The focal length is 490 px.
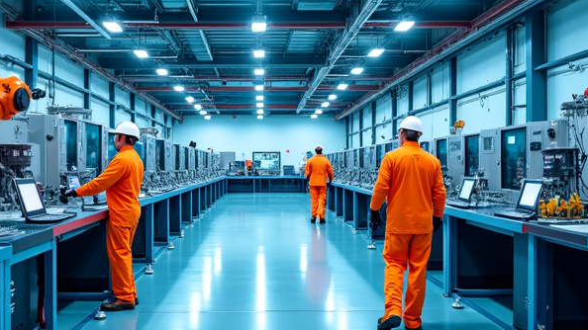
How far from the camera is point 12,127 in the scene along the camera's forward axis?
371 cm

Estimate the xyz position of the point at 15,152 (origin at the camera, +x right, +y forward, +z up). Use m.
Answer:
(-1.66, 2.79, 0.07)

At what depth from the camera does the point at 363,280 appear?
501 cm

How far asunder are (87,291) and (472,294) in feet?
11.1

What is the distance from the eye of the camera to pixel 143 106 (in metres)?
16.3

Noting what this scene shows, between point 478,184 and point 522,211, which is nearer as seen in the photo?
point 522,211

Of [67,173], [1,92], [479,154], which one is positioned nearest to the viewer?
[1,92]

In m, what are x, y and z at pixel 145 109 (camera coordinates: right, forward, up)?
(-5.15, 16.60, 1.92)

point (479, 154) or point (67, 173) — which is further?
point (479, 154)

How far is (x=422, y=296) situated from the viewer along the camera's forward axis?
11.5 feet

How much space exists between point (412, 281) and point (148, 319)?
6.26 feet

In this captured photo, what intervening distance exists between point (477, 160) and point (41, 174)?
412 centimetres

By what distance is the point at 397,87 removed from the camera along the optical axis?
542 inches

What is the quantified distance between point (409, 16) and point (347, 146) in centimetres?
1365

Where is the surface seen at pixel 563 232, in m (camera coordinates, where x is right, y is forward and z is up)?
(1.40, 2.76, -0.36)

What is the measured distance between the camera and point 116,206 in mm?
3624

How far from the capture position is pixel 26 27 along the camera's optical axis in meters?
7.20

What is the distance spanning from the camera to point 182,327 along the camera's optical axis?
134 inches

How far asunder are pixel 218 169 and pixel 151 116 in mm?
4015

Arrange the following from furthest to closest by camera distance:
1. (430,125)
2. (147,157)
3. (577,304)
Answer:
(430,125), (147,157), (577,304)

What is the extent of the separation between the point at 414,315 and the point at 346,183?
6471 mm

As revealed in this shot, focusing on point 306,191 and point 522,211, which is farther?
point 306,191

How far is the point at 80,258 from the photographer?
4.12 m
